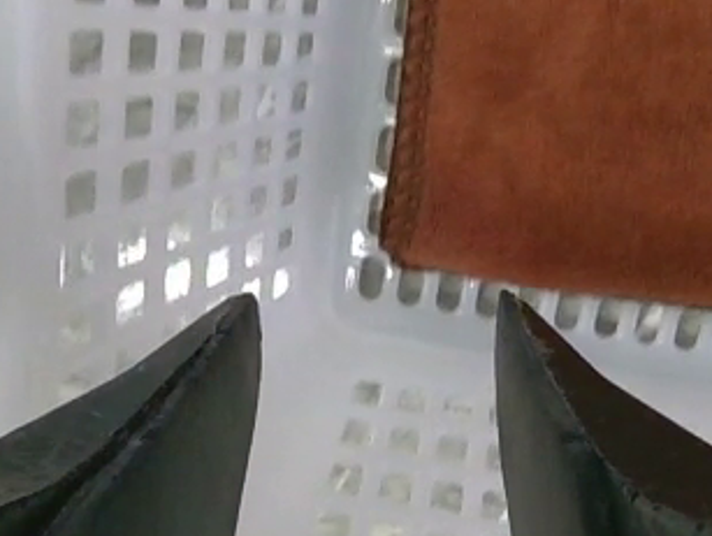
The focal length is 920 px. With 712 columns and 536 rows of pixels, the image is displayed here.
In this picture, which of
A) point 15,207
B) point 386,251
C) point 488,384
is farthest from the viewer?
point 488,384

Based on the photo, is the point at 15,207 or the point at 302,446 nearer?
the point at 15,207

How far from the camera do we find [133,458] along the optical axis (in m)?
0.087

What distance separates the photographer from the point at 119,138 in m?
0.139

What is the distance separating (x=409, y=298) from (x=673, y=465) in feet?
0.481

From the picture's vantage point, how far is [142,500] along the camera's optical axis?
9.0 cm

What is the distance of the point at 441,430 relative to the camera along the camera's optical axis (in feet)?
0.740

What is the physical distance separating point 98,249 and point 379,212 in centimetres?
9.3

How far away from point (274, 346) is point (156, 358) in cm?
10.8

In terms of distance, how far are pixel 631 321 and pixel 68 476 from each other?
0.548 ft

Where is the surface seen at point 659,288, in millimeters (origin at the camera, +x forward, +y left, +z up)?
(196, -66, -4)

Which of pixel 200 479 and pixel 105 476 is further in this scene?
pixel 200 479

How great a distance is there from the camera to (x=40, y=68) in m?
0.118

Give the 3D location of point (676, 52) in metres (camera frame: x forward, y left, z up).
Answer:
(0.183, -0.066, 0.045)

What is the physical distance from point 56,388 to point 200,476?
38mm

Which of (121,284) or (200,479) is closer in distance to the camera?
(200,479)

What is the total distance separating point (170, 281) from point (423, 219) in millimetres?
61

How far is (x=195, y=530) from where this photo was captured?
0.361 ft

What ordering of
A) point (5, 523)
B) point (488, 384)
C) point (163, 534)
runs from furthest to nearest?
point (488, 384) → point (163, 534) → point (5, 523)

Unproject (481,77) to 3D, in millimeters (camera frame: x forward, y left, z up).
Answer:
(190, -27, 40)

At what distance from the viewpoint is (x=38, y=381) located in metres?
0.135

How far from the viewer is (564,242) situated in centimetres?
19.7

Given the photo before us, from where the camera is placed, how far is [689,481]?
0.077 metres
